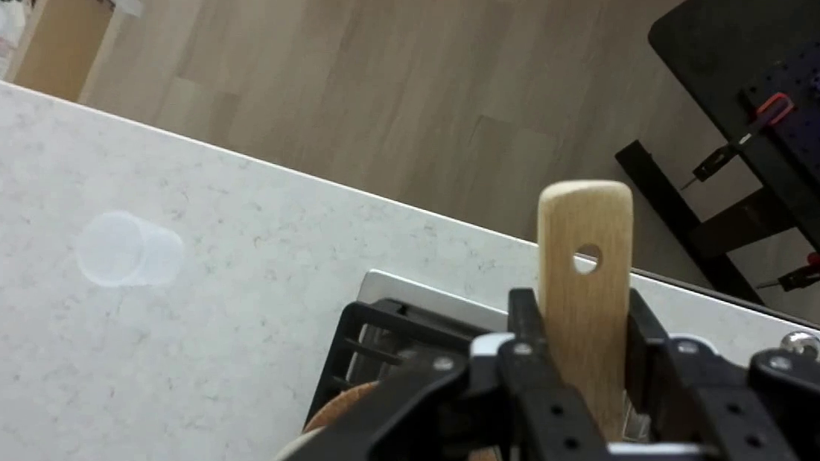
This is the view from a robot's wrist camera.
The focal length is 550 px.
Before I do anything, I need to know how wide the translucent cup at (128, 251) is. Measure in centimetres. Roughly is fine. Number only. 8
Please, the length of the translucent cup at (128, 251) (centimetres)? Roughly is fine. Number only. 12
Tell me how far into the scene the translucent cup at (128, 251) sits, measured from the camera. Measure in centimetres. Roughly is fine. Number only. 56
